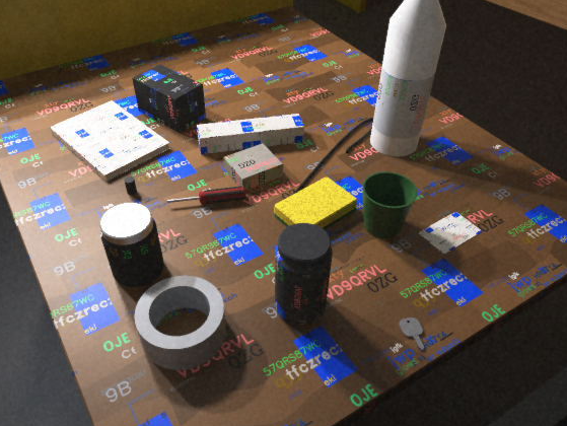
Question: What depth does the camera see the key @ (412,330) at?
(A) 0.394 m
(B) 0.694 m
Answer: B

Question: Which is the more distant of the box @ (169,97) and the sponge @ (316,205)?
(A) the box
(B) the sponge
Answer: A

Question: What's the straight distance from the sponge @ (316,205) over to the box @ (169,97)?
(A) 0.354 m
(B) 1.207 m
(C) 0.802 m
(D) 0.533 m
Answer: A

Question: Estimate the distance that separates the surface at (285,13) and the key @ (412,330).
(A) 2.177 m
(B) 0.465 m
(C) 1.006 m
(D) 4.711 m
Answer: C

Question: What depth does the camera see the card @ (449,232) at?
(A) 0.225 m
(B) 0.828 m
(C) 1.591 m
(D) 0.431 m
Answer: B

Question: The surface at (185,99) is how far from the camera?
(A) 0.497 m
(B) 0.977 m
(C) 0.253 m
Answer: B

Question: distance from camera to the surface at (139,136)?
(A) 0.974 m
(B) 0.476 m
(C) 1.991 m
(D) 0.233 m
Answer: A

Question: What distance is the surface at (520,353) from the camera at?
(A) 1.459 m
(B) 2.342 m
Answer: A

